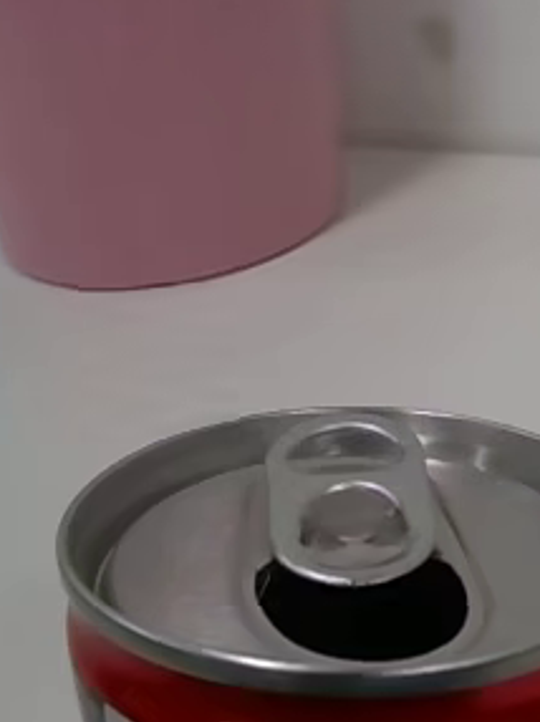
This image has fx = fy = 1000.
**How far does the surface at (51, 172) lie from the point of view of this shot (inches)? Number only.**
14.2

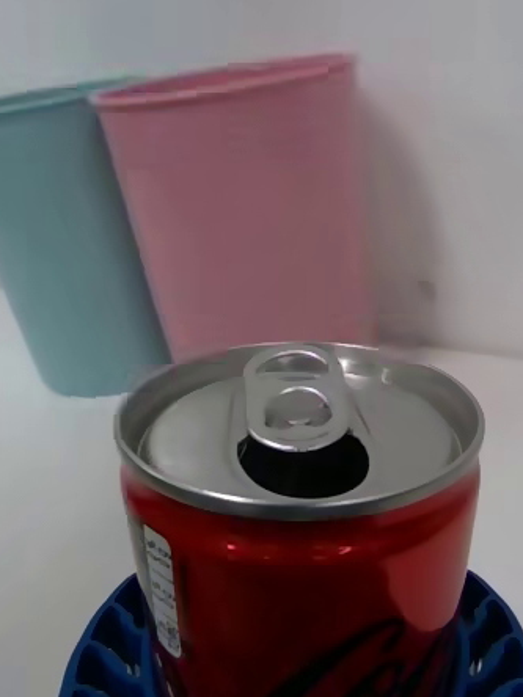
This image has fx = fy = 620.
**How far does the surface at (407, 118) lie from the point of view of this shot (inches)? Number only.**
16.7

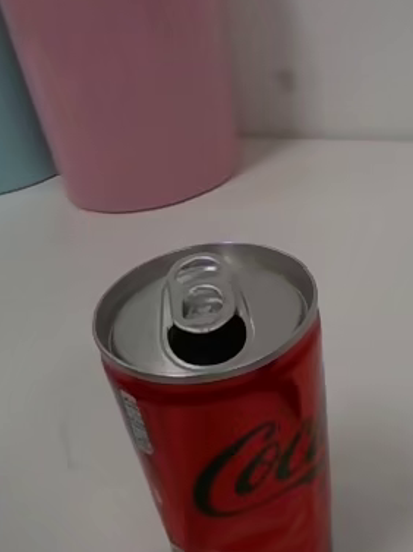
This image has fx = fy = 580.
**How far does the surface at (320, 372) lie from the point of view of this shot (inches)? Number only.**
5.2

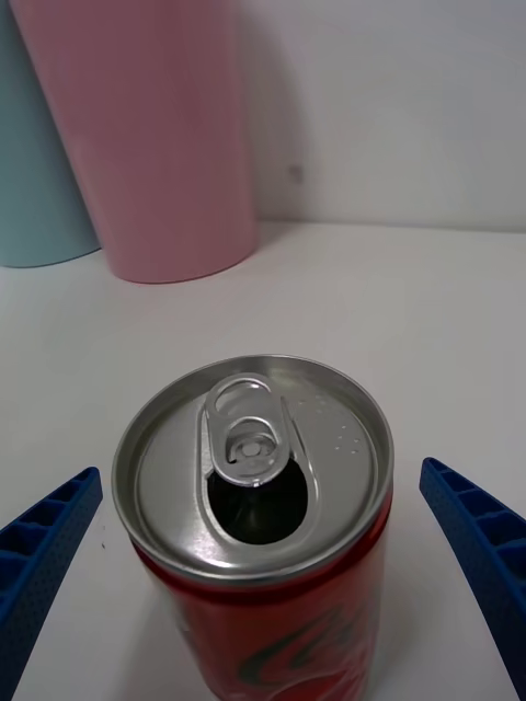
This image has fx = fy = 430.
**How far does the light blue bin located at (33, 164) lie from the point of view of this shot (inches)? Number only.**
15.0

